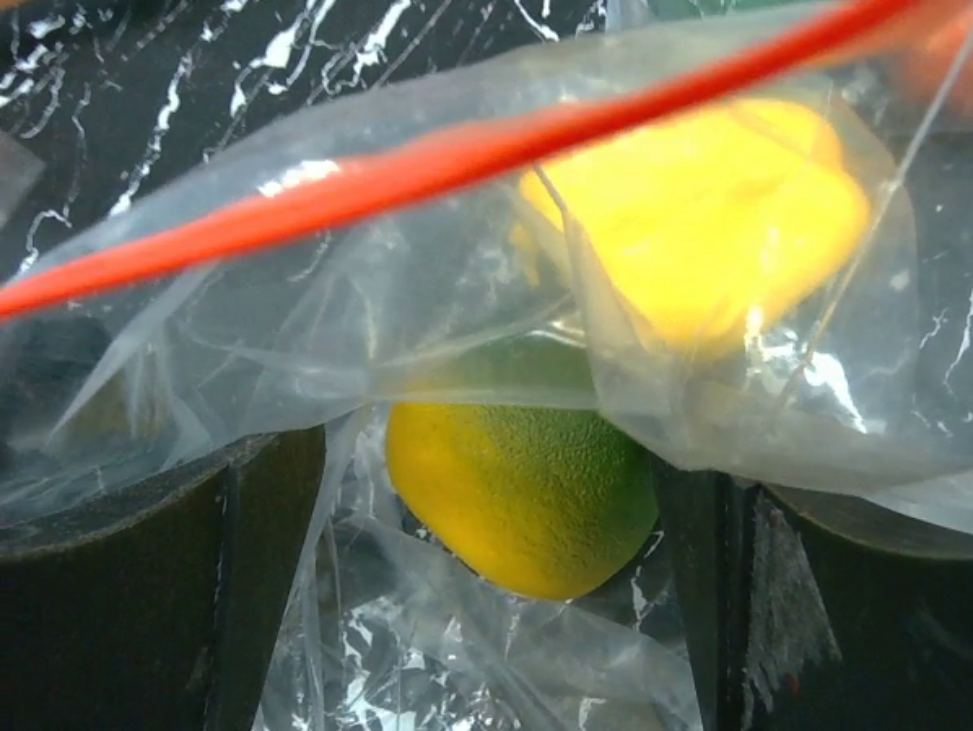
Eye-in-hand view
From the camera's view, to sweep the pepper @ 718,214 away from the gripper, do you sweep to the left?
(A) no (B) yes
Answer:
(A) no
If the gripper pushed the pepper @ 718,214 sideways away from itself, which way would the pepper @ 718,214 slide, right or left, from the camera's view?
(A) right (B) left
Answer:
(A) right
